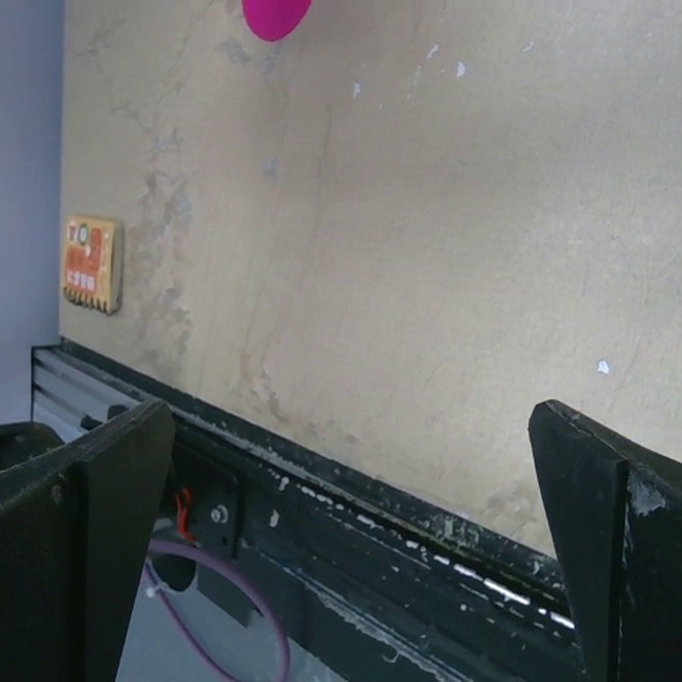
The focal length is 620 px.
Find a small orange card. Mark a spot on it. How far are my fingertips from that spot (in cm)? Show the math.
Where the fingertips would meet: at (350, 414), depth ≈ 15.0 cm
Small orange card: at (91, 233), depth ≈ 57.6 cm
Ahead = object depth - fingertip depth = 57.6 - 15.0 = 42.6 cm
Right of the fingertips ≈ -24.7 cm
Down from the fingertips ≈ -12.5 cm
Straight-line distance = √(ahead² + right² + down²) = √(42.6² + (-24.7)² + (-12.5)²) = 50.8 cm
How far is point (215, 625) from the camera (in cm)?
48.7
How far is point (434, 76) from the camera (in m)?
0.323
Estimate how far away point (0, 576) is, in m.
0.078
